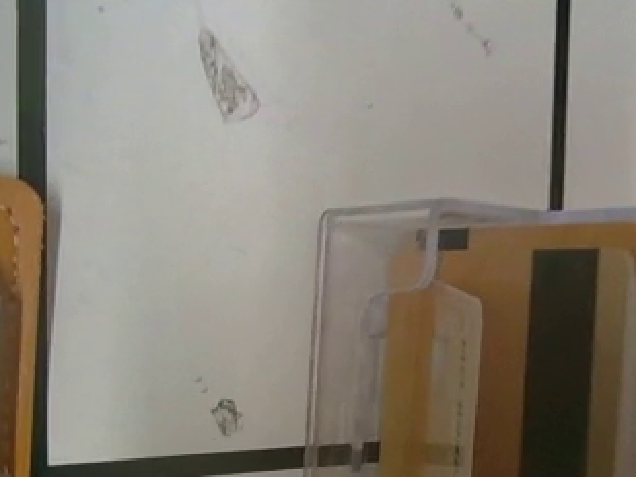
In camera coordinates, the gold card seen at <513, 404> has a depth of 12 centimeters.
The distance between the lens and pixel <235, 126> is 14 centimeters.
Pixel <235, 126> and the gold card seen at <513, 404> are 7 centimeters apart.
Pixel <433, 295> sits 13 centimeters from the camera.
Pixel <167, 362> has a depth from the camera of 14 centimeters.
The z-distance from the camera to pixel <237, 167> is 14 centimeters.
